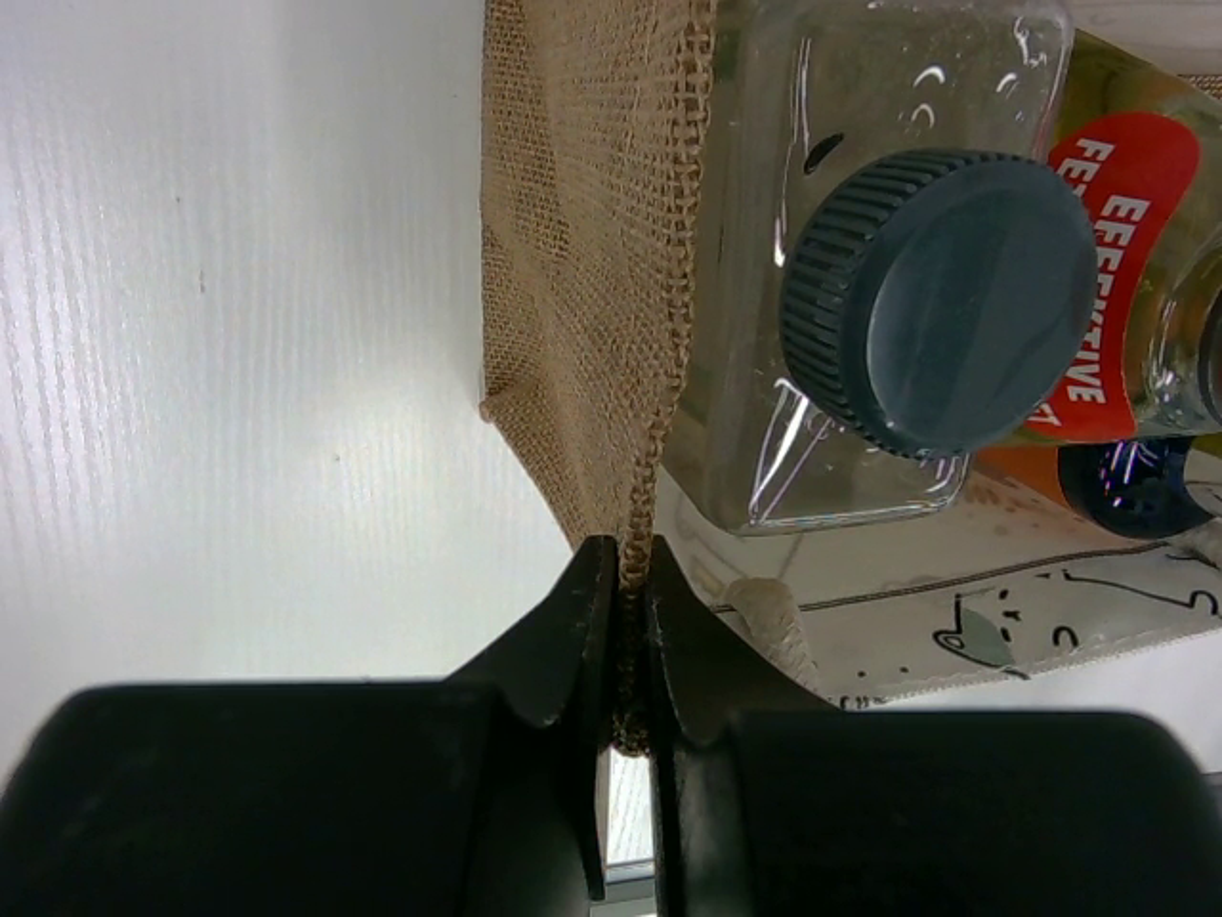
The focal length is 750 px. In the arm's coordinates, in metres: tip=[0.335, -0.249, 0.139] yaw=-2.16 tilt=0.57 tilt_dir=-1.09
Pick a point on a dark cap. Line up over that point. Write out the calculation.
Dark cap: at (940, 285)
Going straight down, the gripper lands at: (524, 390)
Error right in the image ≈ 0.019 m
Error up in the image ≈ 0.060 m
Image right, in the arm's axes = (cos(yaw), sin(yaw)) = (cos(-2.16), sin(-2.16)) = (-0.556, -0.831)
Image up, in the arm's axes = (-sin(yaw), cos(yaw)) = (0.831, -0.556)
Move = error right × image right + error up × image up = 0.019 × (-0.556, -0.831) + 0.060 × (0.831, -0.556) = (0.039, -0.049) m
Target = tip + move = (0.335, -0.249) + (0.039, -0.049) = (0.374, -0.298) m
Length of the move = √(0.039² + (-0.049)²) = 0.063 m
Lined up already (within 0.02 m)? 0.063 ≥ 0.02, so no
